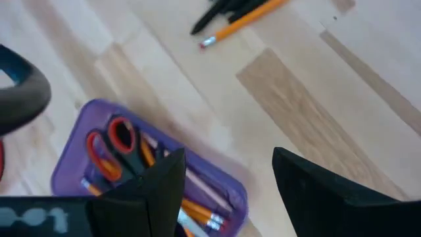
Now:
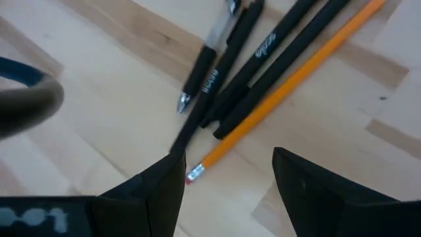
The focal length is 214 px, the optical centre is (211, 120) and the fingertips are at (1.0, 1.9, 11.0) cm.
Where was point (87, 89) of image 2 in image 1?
out of view
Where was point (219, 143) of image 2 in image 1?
[227, 27]
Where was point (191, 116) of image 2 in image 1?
[217, 3]
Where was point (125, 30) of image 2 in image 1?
out of view
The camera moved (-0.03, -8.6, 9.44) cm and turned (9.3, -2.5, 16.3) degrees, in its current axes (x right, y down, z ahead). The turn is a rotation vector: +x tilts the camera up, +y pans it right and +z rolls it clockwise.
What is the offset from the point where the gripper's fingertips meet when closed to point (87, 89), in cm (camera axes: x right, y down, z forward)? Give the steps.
In image 1: out of view, so can't triangulate
Estimated depth: about 20.6 cm
Right of the camera: about -12.1 cm
Down from the camera: about -3.0 cm
From the fingertips = (right, down, depth) - fingertips = (-12.1, -3.0, 20.6) - (1.0, 1.9, 11.0) = (-13.1, -4.9, 9.6) cm
Is that point where the fingertips would close? no
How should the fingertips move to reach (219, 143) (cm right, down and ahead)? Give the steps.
In image 1: (227, 27)
Lens distortion: small
With the camera's turn undone = (227, 27) rotated by (-9.3, 2.5, -16.3) degrees = (215, 63)
Parallax in y = 63 - 143 = -80 px
Pixels from centre = 63 - 120 = -57 px
Depth = (focal length * move down - pixels from centre * move ahead) / parallax = (214 * (-8.6) - (-57) * 9.44) / (-80) = (-1840.4 - (-538.08)) / (-80) = -1302.32 / (-80) = 16.3 cm
Right of the camera = (x - centre x) * depth / focal length = (219 - 211) * 16.3 / 214 = 0.6 cm
Down from the camera = (y - centre y) * depth / focal length = (143 - 120) * 16.3 / 214 = 1.8 cm
From the fingertips = (right, down, depth) - fingertips = (0.6, 1.8, 16.3) - (1.0, 1.9, 11.0) = (-0.4, -0.1, 5.3) cm
Is that point where the fingertips would close? no
